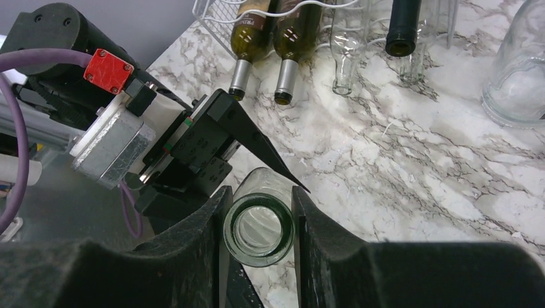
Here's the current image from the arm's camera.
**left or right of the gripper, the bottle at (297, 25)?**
right

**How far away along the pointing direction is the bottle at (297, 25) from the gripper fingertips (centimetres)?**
approx. 36.5 cm

